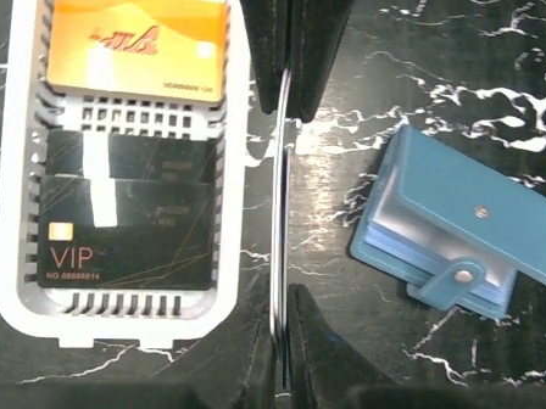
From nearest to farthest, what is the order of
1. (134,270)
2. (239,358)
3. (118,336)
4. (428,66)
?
(239,358)
(118,336)
(134,270)
(428,66)

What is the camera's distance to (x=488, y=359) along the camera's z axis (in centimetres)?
31.0

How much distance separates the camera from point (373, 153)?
0.312 m

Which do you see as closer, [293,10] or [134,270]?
[293,10]

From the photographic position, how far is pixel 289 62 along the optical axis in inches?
4.46

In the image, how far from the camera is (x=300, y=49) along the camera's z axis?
10.7cm

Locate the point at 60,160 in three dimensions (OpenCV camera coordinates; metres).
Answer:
(-0.107, -0.022, 0.271)

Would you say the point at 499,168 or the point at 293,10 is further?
the point at 499,168

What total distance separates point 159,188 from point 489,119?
206mm

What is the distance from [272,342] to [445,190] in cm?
19.7

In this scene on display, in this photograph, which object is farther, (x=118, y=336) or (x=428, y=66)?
(x=428, y=66)

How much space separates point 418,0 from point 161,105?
171 mm

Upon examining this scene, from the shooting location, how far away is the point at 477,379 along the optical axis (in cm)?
30.8

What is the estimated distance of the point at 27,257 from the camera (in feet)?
0.824

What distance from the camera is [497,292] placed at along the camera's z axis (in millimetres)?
306

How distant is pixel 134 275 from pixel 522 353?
0.771 ft

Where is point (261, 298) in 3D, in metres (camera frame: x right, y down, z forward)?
(-0.003, 0.023, 0.125)

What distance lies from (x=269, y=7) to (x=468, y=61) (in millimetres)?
267

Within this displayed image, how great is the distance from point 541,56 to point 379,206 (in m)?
0.158

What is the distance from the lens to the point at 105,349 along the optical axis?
27.4cm

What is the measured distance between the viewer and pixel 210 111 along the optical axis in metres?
0.295

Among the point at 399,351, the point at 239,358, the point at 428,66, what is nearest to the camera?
the point at 239,358

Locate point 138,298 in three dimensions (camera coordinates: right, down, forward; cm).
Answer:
(-6.9, 4.9, 27.1)
